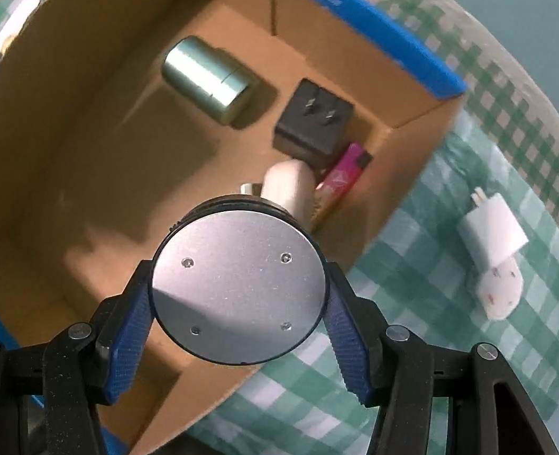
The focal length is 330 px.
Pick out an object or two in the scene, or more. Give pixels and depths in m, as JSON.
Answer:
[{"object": "white plug block", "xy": [493, 249], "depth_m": 0.221}, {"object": "round silver disc", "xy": [239, 286], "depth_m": 0.106}]

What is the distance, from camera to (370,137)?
0.248 m

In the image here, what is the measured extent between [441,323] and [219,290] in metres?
0.246

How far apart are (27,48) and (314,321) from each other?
222 millimetres

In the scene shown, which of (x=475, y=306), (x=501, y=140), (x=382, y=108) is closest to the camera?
(x=382, y=108)

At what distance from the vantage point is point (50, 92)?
0.185 m

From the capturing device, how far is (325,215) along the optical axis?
0.242 meters

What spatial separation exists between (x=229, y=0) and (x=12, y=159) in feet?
0.731

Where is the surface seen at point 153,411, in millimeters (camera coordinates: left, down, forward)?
(94, 150, 217)

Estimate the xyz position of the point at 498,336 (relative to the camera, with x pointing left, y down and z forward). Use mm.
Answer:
(-232, 120, 272)

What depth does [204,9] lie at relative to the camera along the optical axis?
231 mm

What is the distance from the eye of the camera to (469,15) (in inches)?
20.17

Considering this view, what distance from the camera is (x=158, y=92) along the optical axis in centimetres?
23.6

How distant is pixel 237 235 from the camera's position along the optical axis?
0.335 ft

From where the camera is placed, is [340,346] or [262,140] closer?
[340,346]

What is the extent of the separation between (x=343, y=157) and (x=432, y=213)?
0.313 ft

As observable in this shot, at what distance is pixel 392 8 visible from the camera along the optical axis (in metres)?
0.543

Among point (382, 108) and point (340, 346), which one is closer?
point (340, 346)
